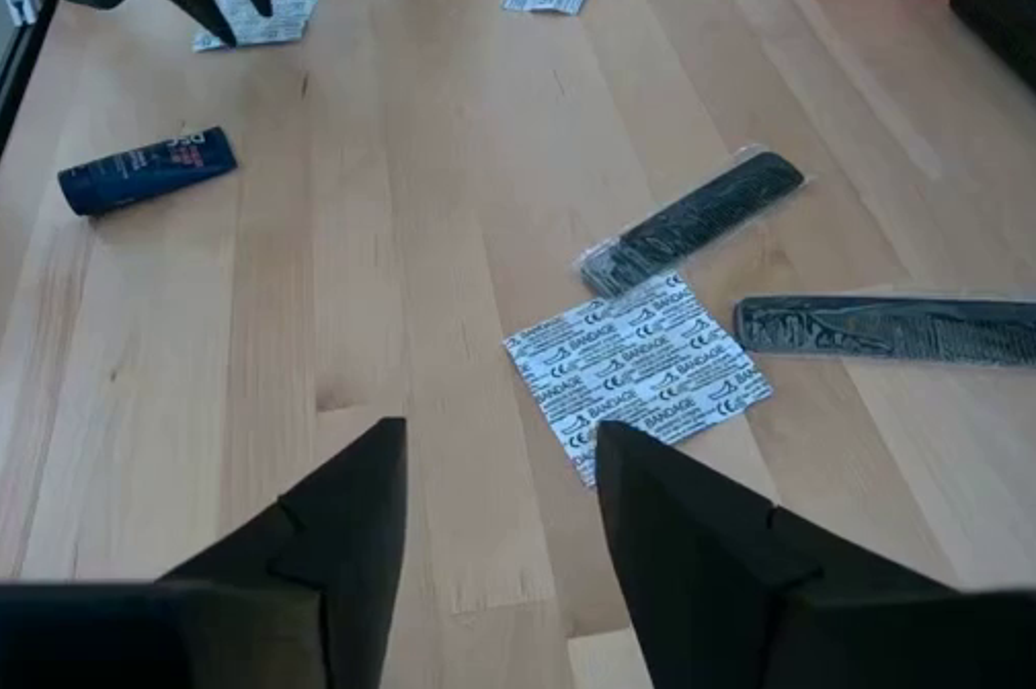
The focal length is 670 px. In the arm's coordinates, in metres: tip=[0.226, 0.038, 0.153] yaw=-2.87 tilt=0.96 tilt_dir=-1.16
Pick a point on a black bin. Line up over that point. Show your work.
Black bin: pixel (1020, 9)
Going straight down, the gripper lands at: (561, 631)
Error right in the image ≈ 0.256 m
Error up in the image ≈ 0.277 m
Image right, in the arm's axes = (cos(yaw), sin(yaw)) = (cos(-2.87), sin(-2.87)) = (-0.963, -0.268)
Image up, in the arm's axes = (-sin(yaw), cos(yaw)) = (0.268, -0.963)
Move = error right × image right + error up × image up = 0.256 × (-0.963, -0.268) + 0.277 × (0.268, -0.963) = (-0.172, -0.335) m
New position = tip + move = (0.226, 0.038) + (-0.172, -0.335) = (0.054, -0.297) m
Distance to move = √((-0.172)² + (-0.335)²) = 0.377 m
Lined up before moving (within 0.02 m)? 0.377 ≥ 0.02, so no
